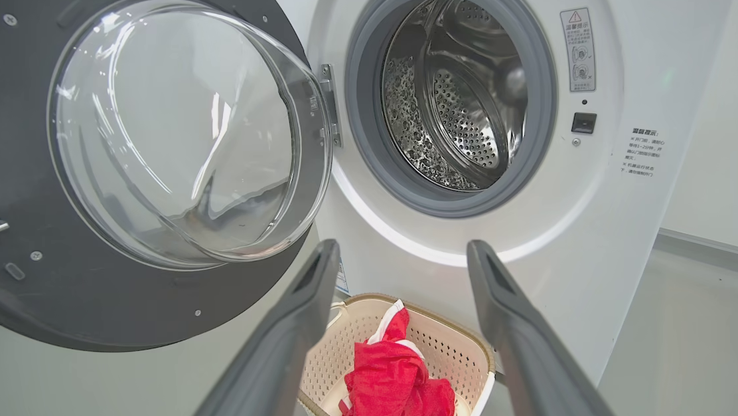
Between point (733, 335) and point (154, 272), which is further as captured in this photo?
point (733, 335)

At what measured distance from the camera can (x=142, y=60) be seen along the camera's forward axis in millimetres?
293

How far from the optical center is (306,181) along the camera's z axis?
45.3 centimetres

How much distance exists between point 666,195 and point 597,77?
5.25 inches

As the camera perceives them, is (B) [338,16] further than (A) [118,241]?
Yes

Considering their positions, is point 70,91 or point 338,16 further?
point 338,16

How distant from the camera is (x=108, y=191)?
0.285 meters

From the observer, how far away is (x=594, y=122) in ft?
1.066

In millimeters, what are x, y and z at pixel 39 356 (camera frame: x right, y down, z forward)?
(-765, 344, 745)

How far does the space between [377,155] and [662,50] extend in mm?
385

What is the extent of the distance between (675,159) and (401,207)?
372 millimetres

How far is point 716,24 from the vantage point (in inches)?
8.99

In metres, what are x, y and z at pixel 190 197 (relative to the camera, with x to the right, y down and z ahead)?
(-0.178, -0.011, 0.335)

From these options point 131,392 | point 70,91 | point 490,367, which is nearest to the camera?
point 70,91

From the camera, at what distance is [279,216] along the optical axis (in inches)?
16.54

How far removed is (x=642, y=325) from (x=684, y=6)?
663 mm

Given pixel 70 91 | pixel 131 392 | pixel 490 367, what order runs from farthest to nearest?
pixel 131 392 > pixel 490 367 > pixel 70 91

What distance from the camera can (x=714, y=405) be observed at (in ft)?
1.534

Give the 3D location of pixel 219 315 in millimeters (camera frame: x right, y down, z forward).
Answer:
(-184, 132, 405)

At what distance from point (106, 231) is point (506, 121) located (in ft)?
2.329

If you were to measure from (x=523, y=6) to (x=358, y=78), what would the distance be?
0.248m

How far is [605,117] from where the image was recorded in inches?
12.42

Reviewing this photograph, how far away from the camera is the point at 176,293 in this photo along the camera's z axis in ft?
1.166
